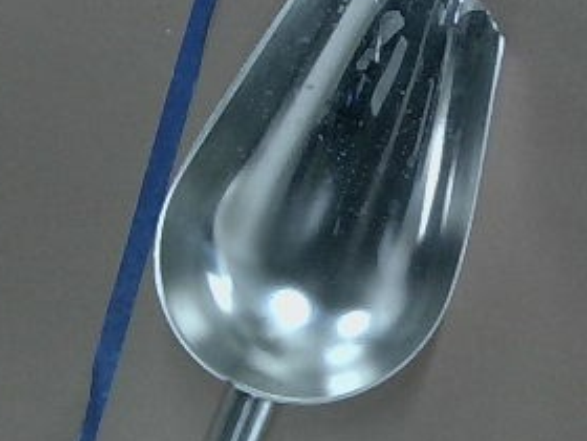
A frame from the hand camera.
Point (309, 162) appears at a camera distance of 33 centimeters.
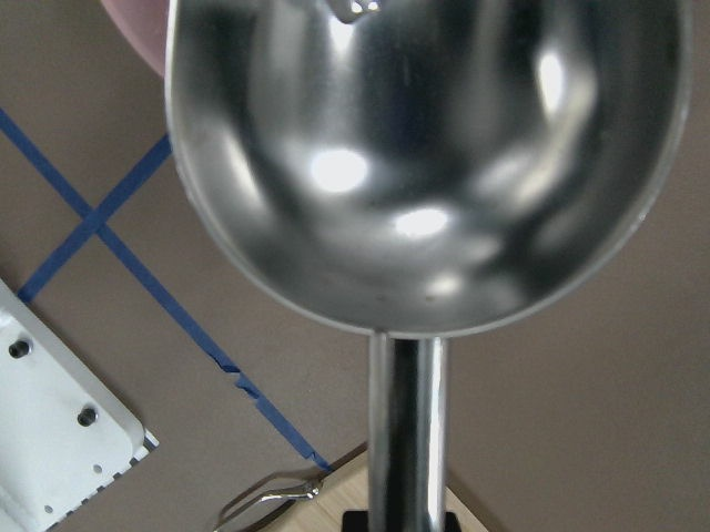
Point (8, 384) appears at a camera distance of 33 centimeters.
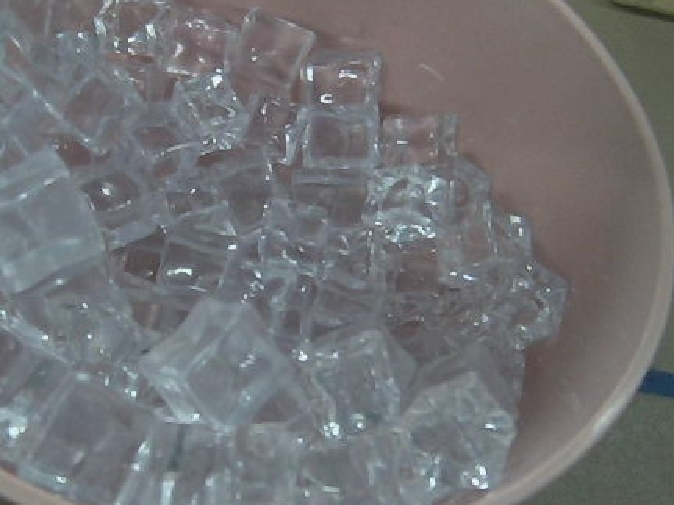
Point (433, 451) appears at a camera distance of 15 centimeters.
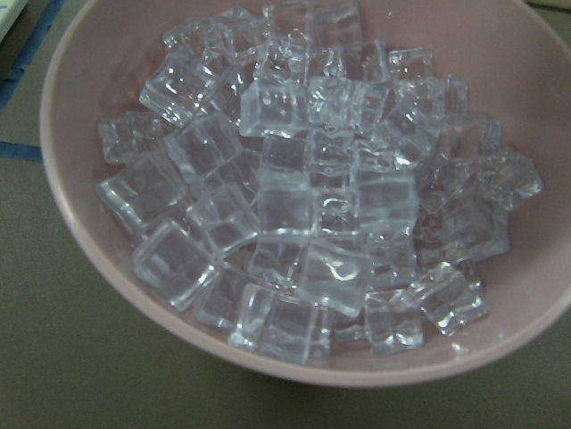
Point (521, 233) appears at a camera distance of 18 centimeters.
